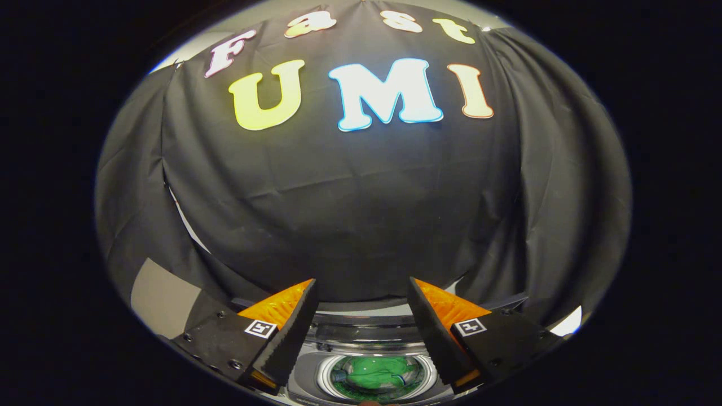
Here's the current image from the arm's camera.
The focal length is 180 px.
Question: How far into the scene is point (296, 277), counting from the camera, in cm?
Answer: Around 84.0 cm.

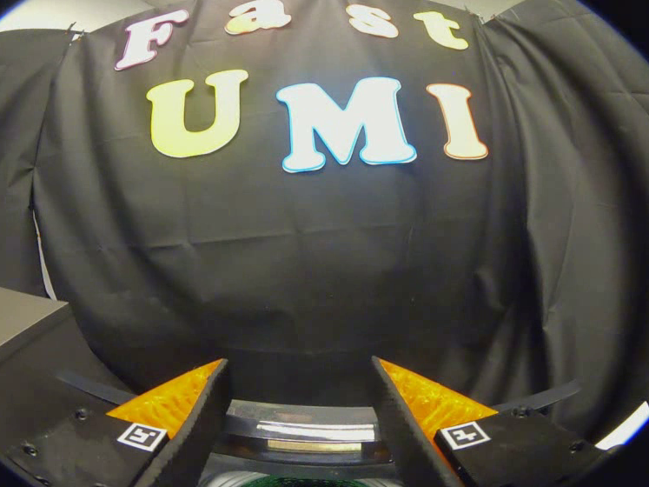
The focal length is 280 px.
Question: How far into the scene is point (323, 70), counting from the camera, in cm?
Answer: Around 67.3 cm.

